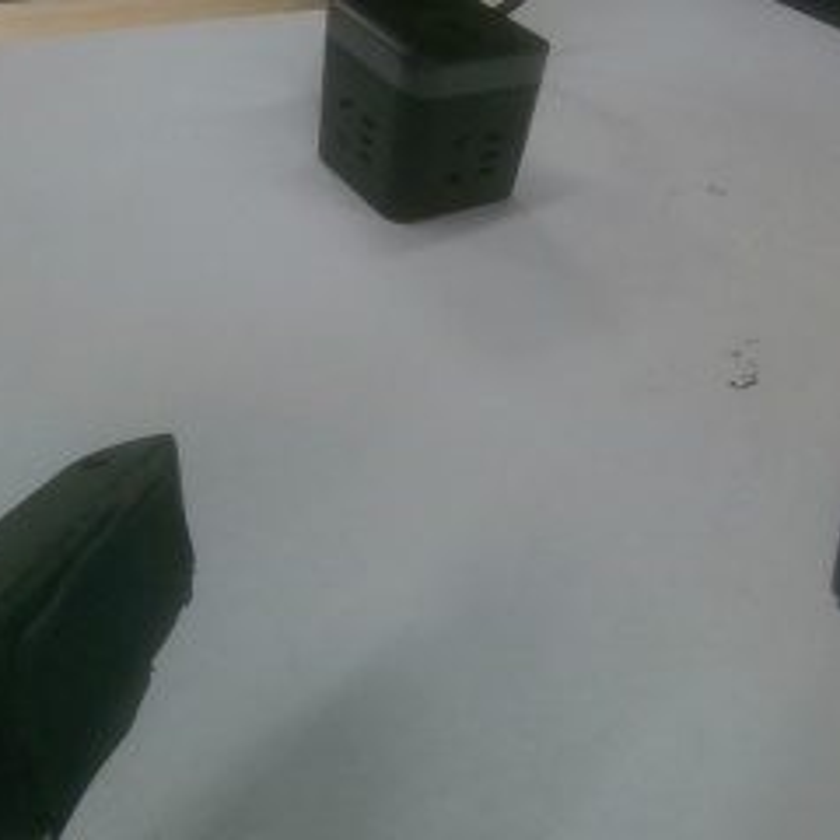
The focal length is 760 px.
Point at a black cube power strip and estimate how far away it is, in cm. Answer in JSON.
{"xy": [435, 64], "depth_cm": 23.0}
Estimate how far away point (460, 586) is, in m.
0.17
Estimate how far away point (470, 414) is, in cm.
20.6
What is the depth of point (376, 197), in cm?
26.5
